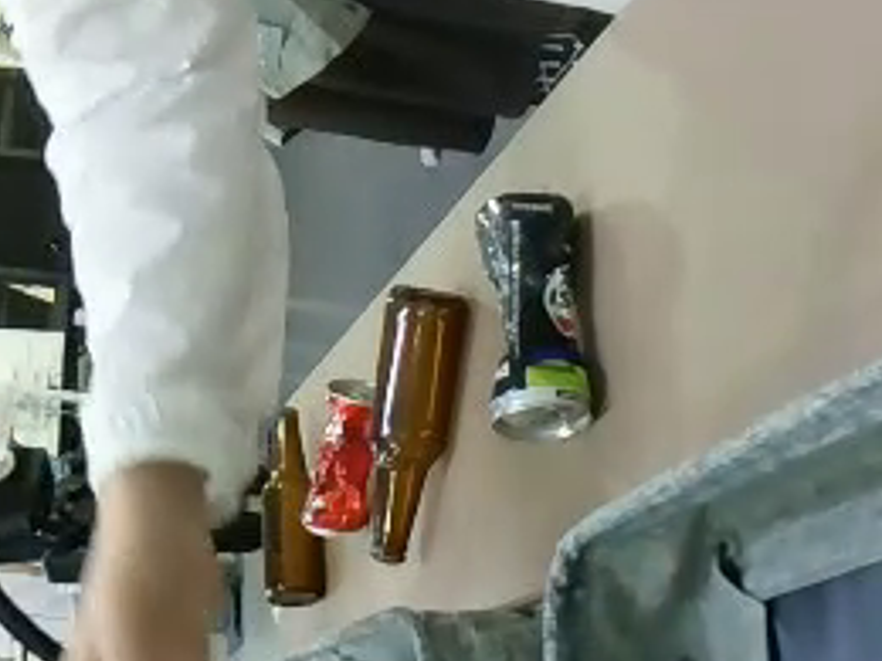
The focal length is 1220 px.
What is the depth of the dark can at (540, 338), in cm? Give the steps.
True span: about 13.1 cm
Opposite edges: (531, 196), (548, 439)
Apparent span = sqrt((548 - 531)^2 + (439 - 196)^2) = 244 px
Depth = focal length * true span / apparent span = 1220 * 13.1 / 244 = 65.5 cm
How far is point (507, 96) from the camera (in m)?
1.472
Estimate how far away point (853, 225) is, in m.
0.440
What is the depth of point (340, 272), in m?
4.131
